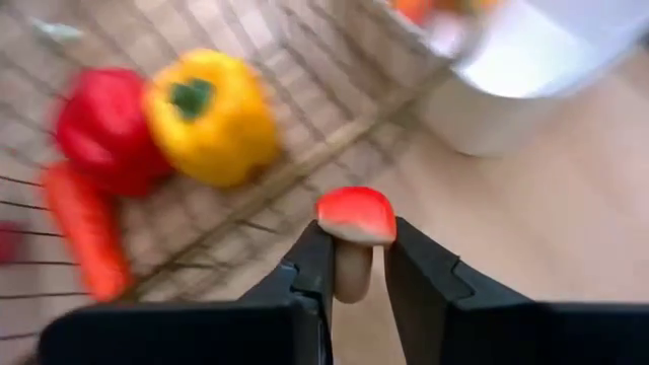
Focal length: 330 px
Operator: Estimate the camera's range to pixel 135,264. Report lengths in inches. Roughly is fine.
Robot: About 10in.
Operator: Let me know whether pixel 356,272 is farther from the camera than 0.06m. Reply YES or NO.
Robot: YES.
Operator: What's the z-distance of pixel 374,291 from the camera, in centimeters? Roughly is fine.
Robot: About 20cm.
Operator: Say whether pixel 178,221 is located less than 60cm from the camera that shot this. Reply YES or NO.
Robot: YES.
